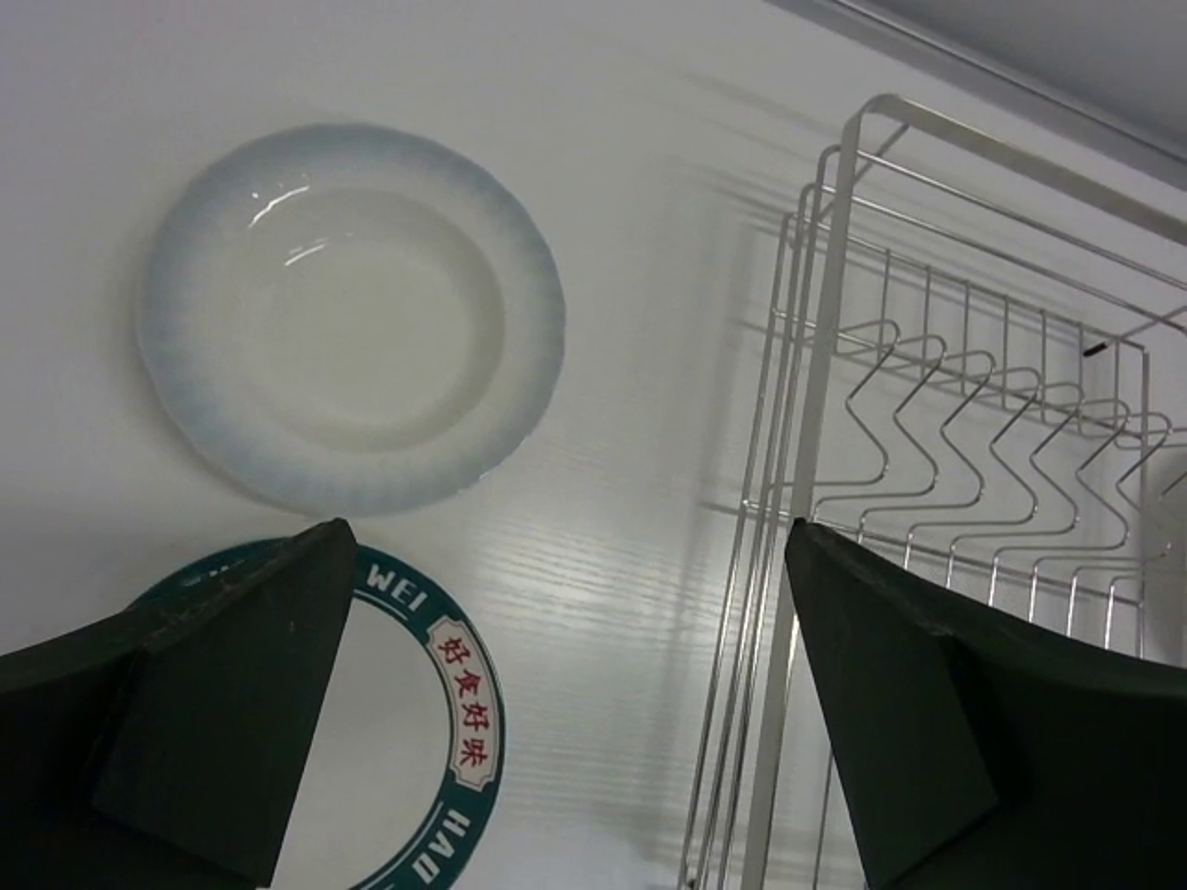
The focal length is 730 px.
<question>quick one: in the image, would the white plate at 353,314 go down or up to get to the blue lettered-rim plate at 394,807?</question>
<answer>down</answer>
<question>Which direction in the image, down or up, should the dish rack at 967,406 be moved toward the blue lettered-rim plate at 394,807?</question>
<answer>down</answer>
<question>Toward the white plate at 353,314: must the dish rack at 967,406 shift left or right in the frame?</question>
<answer>left</answer>
<question>To get to the dish rack at 967,406 in this view, which way must the blue lettered-rim plate at 394,807 slide, left or right?</question>
<answer>right</answer>
